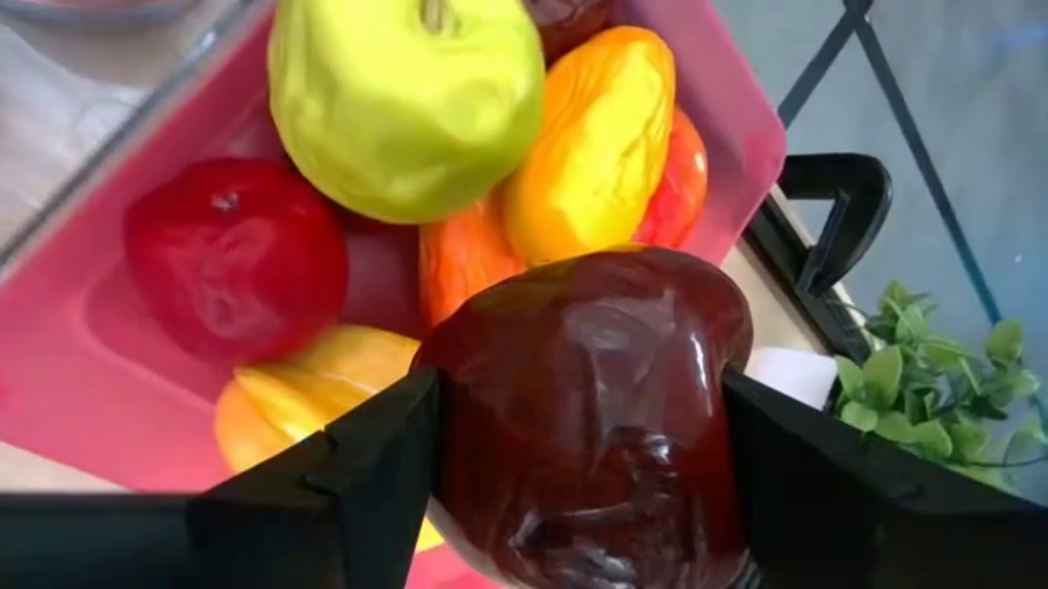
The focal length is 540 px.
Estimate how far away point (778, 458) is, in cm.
7.9
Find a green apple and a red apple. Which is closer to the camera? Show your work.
Green apple: at (405, 76), depth ≈ 12.2 cm
Red apple: at (238, 264), depth ≈ 15.0 cm
Depths: 12.2 < 15.0
Closer to the camera: green apple
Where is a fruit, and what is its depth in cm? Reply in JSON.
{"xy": [583, 182], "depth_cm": 16.8}
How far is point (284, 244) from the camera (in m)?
0.156
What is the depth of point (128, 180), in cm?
14.0
